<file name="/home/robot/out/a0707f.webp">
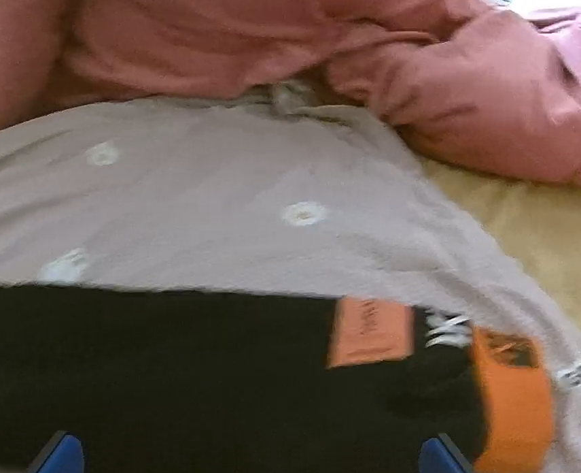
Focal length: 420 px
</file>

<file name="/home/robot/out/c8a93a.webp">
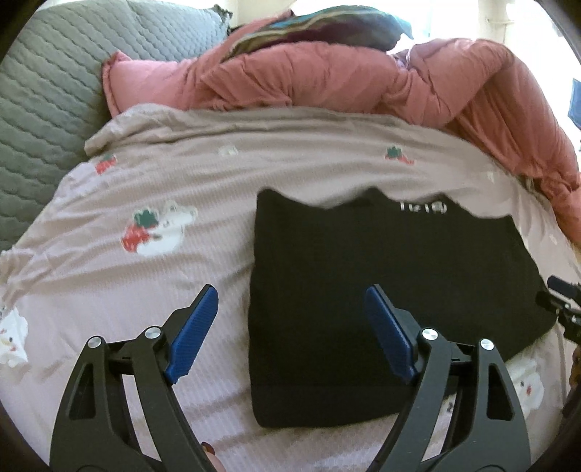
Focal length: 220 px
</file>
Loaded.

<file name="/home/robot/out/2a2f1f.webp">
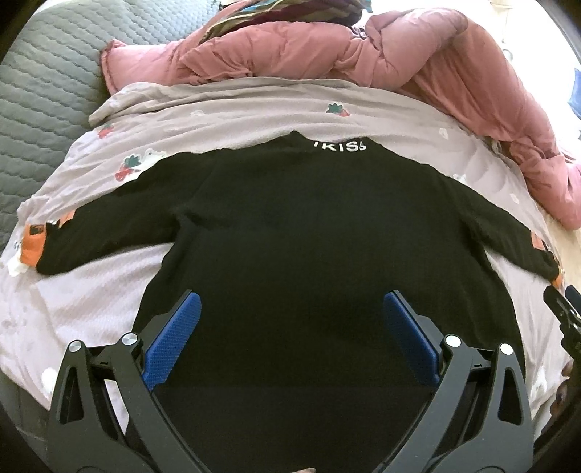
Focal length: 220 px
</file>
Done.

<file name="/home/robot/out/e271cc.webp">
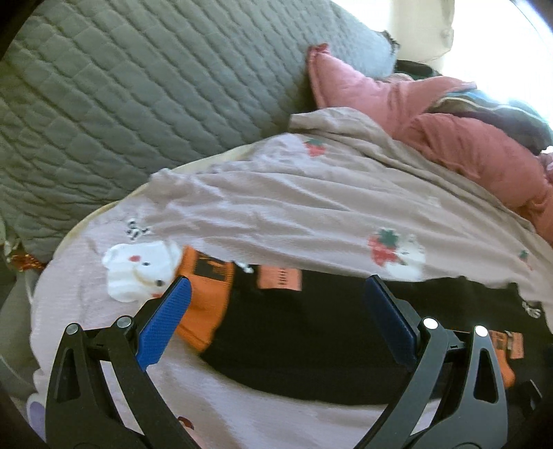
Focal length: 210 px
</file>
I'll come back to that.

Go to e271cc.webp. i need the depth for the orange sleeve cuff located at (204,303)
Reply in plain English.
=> Its depth is about 15.7 centimetres.
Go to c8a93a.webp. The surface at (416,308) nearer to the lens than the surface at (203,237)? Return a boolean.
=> True
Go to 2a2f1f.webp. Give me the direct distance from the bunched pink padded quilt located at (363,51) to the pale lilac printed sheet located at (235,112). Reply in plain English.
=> Estimated: 36.4 centimetres.
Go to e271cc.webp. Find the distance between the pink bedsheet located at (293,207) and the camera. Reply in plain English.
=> Close to 27.9 centimetres.
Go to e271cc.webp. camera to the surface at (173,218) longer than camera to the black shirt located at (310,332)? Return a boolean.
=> True
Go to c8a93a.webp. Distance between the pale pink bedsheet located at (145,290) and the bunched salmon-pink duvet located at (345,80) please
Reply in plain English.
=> Around 49.7 centimetres, point to point.
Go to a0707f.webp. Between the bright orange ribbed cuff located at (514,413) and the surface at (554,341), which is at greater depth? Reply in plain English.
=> The surface at (554,341) is further away.
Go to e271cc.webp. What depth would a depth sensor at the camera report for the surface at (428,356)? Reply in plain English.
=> 4.5 centimetres or so.
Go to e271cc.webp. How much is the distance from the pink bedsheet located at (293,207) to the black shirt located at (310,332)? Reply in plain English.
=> My estimate is 16.2 centimetres.
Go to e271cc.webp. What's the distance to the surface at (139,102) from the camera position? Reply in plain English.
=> Maybe 25.7 centimetres.
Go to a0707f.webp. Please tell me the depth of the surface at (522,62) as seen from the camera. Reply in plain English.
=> About 34.5 centimetres from the camera.
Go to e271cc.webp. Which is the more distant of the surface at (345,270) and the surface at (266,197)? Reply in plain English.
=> Probably the surface at (266,197).
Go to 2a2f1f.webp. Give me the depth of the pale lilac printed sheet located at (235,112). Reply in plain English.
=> About 41.4 centimetres.
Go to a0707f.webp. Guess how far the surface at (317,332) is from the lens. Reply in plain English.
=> 22.5 centimetres.
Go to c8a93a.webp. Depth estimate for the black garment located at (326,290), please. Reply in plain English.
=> Around 16.5 centimetres.
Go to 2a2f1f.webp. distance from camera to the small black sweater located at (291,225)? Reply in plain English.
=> Roughly 23.8 centimetres from the viewpoint.
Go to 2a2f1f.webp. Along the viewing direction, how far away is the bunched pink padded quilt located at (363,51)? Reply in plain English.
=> It's roughly 40.8 centimetres from the lens.
